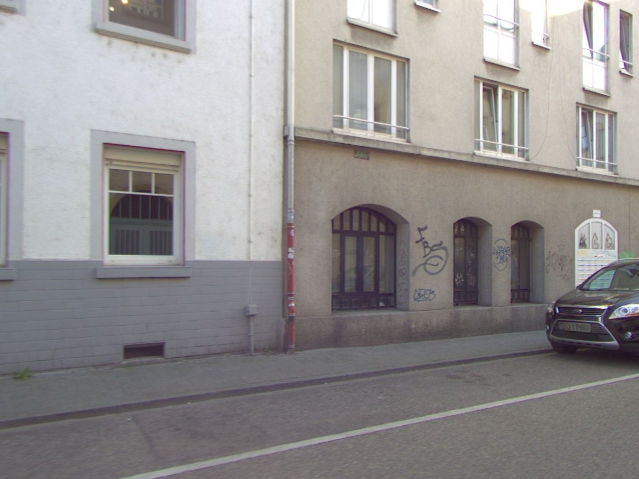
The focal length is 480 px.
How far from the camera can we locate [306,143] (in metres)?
8.16

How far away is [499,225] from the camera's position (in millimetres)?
10506

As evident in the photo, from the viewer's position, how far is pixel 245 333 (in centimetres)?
743

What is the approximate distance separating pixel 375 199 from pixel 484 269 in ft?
10.5

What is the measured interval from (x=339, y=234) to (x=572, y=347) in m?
4.74

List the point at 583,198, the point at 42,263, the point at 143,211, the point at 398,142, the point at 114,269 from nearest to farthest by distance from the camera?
the point at 42,263 < the point at 114,269 < the point at 398,142 < the point at 583,198 < the point at 143,211

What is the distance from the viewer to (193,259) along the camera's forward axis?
7087mm

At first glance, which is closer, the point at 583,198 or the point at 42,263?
the point at 42,263

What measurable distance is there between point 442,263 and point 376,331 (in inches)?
80.5

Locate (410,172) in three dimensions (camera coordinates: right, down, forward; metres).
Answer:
(1.73, -1.23, 9.30)

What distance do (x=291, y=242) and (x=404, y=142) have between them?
2928 millimetres

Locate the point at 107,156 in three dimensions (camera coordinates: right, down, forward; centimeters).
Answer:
(-294, -111, 668)

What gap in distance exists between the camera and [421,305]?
30.7 ft

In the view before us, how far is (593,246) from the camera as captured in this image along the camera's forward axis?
12.2 m

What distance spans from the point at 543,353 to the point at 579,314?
90cm

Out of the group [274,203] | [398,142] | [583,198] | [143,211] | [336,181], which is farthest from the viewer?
[143,211]

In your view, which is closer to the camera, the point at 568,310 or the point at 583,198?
the point at 568,310

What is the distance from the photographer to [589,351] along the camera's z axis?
8.43 m

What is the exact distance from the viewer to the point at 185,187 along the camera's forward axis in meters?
7.08

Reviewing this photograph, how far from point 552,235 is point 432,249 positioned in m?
3.73

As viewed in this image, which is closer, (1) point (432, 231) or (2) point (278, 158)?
(2) point (278, 158)

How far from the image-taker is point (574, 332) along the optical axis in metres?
7.97

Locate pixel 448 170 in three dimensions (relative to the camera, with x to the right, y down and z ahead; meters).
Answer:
(2.58, -1.34, 9.79)
